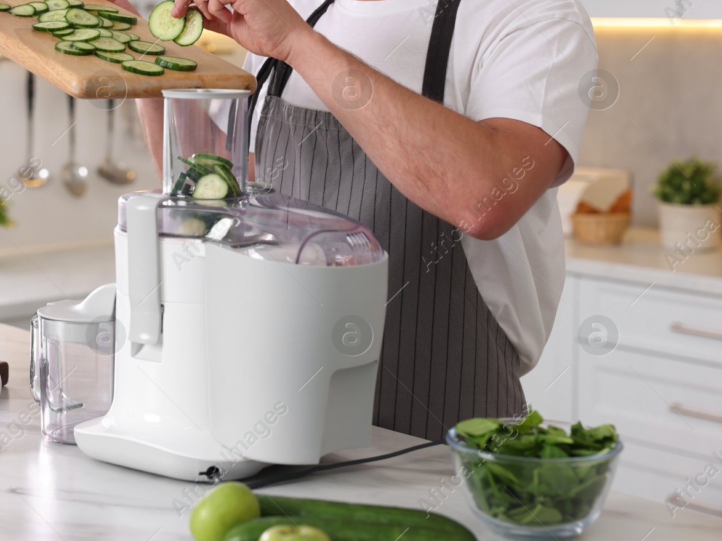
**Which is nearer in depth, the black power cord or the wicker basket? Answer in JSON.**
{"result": "black power cord"}

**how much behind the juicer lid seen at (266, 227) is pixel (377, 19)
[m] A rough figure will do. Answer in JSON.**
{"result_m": 0.5}

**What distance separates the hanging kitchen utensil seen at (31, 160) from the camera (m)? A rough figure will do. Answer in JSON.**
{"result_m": 3.3}

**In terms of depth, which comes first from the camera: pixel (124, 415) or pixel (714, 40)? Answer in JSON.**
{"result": "pixel (124, 415)"}

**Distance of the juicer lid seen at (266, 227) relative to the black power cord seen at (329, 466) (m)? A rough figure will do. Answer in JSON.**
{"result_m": 0.3}

